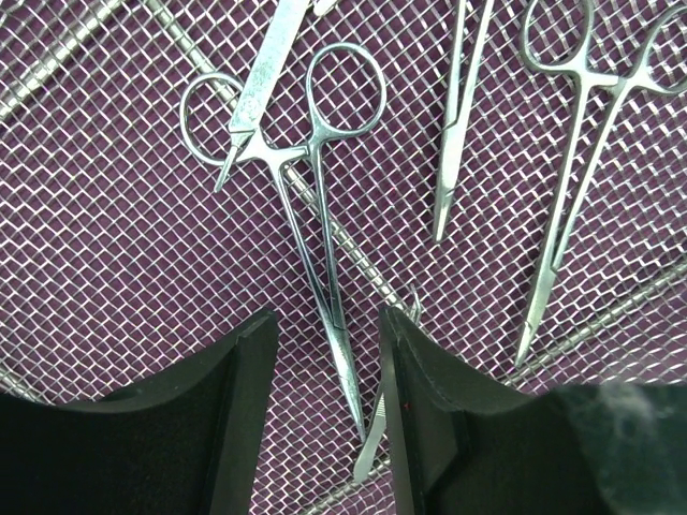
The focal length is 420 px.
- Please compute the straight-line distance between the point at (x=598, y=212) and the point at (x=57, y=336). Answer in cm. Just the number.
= 22.6
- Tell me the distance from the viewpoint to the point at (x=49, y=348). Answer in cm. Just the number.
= 17.5
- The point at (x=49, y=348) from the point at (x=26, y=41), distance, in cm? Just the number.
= 11.7
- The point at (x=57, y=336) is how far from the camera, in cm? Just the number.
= 17.4
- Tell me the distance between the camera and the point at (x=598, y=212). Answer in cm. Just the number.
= 16.4
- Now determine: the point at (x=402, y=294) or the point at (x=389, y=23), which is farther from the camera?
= point at (x=402, y=294)
